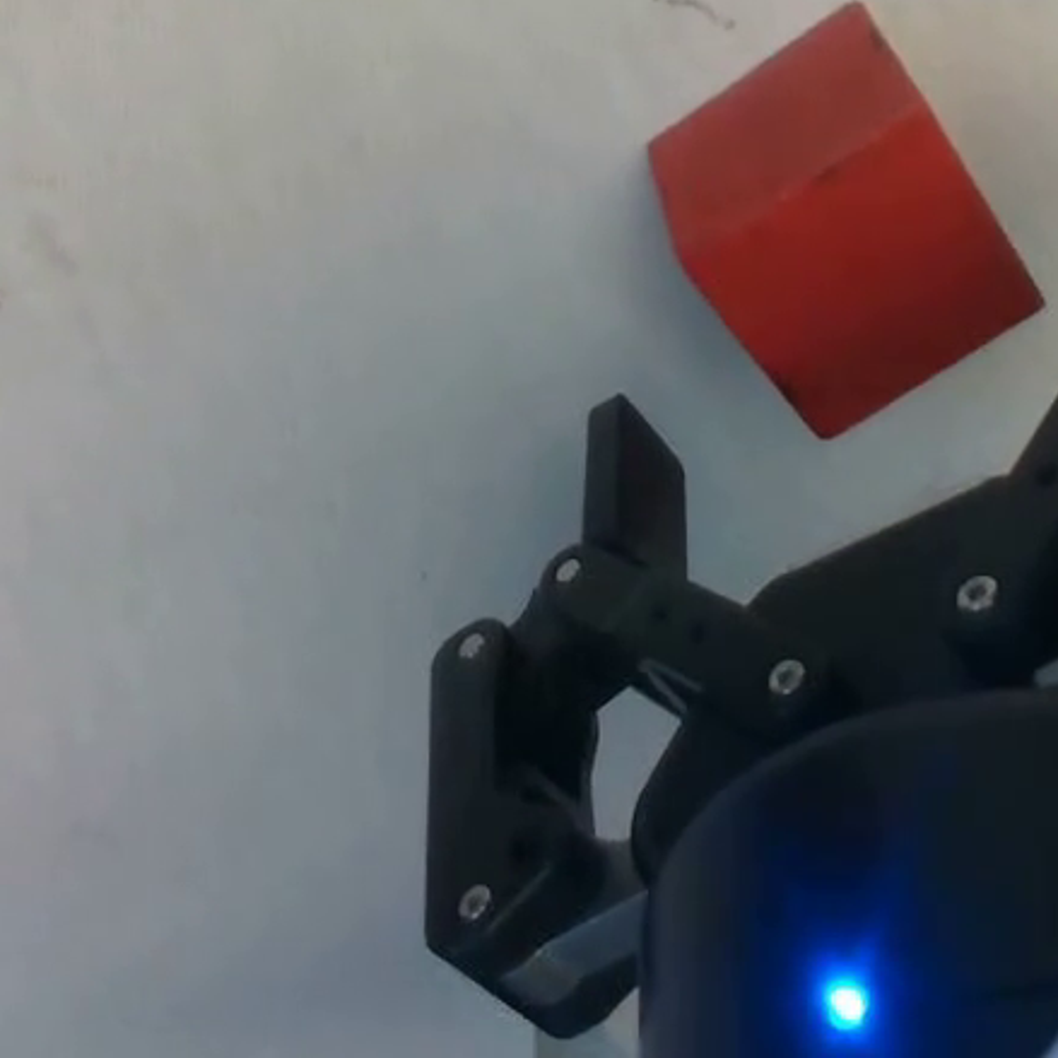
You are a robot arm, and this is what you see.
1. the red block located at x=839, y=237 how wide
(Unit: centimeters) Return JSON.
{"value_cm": 5}
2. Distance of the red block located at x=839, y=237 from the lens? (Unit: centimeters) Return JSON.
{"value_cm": 25}
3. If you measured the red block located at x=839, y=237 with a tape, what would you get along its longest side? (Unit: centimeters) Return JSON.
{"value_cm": 7}
